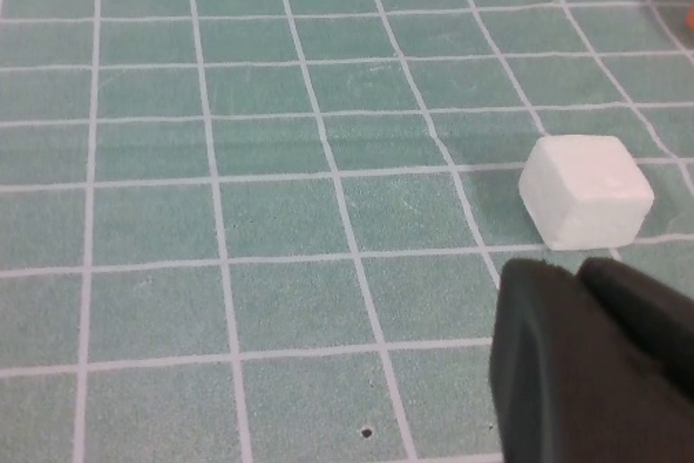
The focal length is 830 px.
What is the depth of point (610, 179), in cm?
29.6
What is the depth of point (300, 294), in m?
0.286
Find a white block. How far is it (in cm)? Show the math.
Location: (586, 191)
Endpoints: (586, 135), (586, 249)
Apparent size = 249 - 135 = 114 px
Actual size ≈ 4.3 cm
Depth = focal length · actual size / apparent size = 830 · 4.3 / 114 = 31.3 cm
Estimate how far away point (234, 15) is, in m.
0.412
